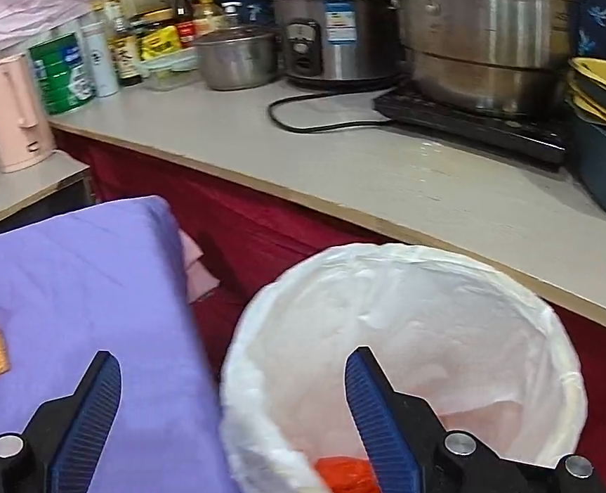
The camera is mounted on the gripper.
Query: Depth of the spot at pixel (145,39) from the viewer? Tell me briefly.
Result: It's roughly 98.6 cm from the lens.
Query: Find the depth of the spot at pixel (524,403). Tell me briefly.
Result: Its depth is about 30.7 cm.
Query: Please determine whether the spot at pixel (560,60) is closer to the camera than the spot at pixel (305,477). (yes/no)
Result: no
